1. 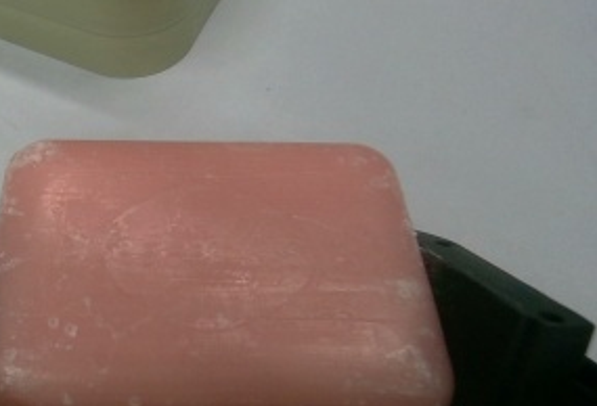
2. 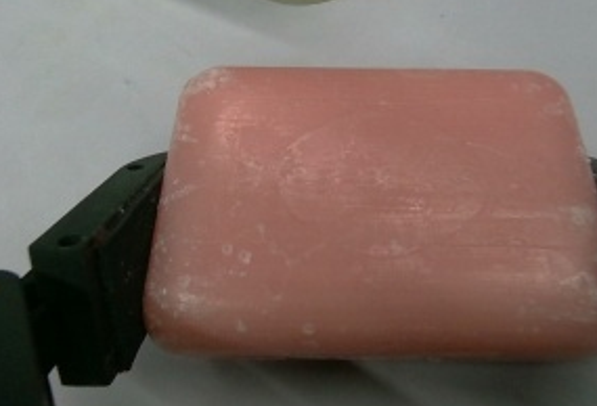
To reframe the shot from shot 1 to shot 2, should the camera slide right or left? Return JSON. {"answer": "left"}
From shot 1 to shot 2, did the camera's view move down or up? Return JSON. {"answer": "down"}
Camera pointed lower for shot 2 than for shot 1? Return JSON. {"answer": "yes"}
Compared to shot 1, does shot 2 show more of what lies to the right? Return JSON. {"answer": "no"}
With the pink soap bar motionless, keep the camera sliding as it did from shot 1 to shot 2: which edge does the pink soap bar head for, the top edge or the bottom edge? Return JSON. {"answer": "the top edge"}
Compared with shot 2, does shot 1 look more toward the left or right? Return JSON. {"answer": "right"}
